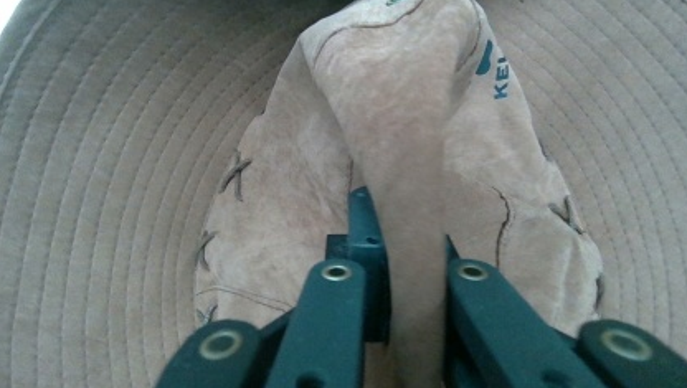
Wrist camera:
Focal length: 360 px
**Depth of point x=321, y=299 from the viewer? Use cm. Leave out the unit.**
6.6

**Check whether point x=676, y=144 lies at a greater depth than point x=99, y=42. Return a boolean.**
true

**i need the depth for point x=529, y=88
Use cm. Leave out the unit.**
19.1

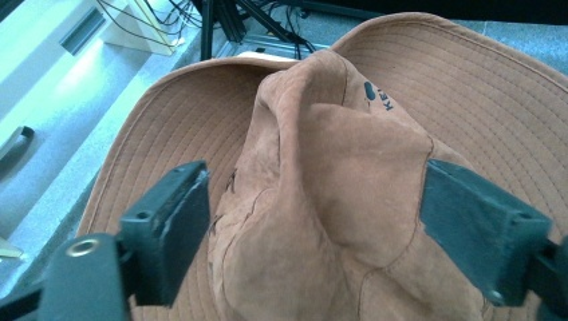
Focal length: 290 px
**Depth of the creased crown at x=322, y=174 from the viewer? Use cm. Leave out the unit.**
13.8

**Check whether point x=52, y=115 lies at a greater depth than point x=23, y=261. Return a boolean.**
true

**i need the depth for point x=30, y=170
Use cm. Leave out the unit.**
142.9

